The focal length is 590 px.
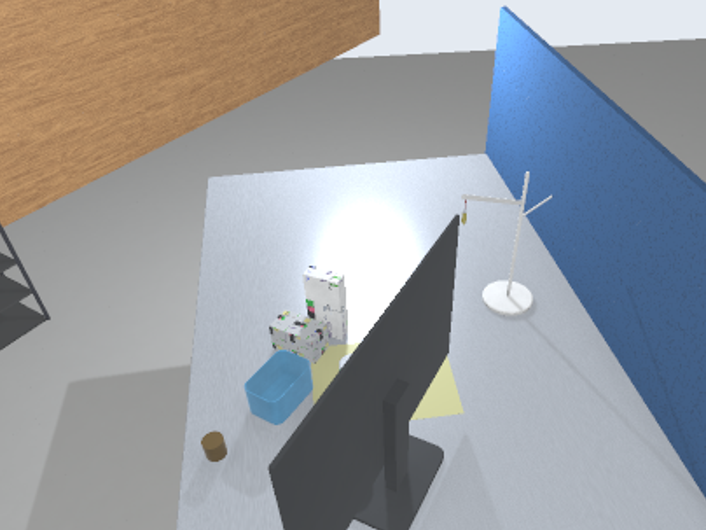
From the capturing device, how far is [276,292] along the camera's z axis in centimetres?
166.9

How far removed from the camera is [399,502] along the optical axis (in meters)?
1.13

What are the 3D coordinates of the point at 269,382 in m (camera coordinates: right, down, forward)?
(-0.191, 0.273, 1.393)

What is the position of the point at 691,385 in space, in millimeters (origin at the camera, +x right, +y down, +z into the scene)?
(676, 241, 1114)

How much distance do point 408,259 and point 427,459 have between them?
0.70 meters

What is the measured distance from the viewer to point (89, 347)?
2.71m

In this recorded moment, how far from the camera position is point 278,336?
57.42 inches

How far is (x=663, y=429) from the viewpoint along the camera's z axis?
1.23 metres

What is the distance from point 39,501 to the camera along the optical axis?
83.48 inches

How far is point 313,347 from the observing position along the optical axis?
141.7 centimetres

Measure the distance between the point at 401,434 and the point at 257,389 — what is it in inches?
16.60

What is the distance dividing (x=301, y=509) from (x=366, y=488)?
0.27 m

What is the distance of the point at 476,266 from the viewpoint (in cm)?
172.0

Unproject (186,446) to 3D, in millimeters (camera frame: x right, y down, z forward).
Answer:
(-352, 387, 1282)

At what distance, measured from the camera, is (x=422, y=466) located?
46.94 inches

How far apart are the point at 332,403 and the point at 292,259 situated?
3.314 feet

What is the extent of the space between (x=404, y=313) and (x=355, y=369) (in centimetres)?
16.7
